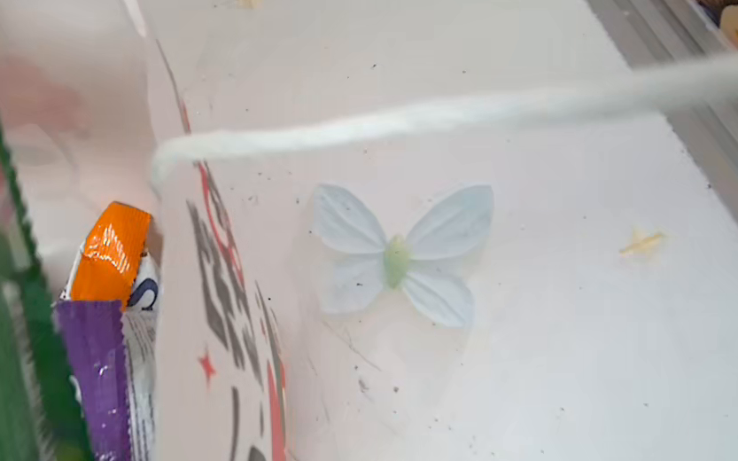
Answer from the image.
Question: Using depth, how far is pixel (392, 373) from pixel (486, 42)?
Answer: That's roughly 22.3cm.

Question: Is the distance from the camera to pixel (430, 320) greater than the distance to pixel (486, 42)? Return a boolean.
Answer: False

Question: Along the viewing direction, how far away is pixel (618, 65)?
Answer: I'd estimate 44.2cm.

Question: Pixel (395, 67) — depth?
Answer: Approximately 44.3cm.

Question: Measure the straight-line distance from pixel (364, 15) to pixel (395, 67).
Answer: That's roughly 5.2cm.

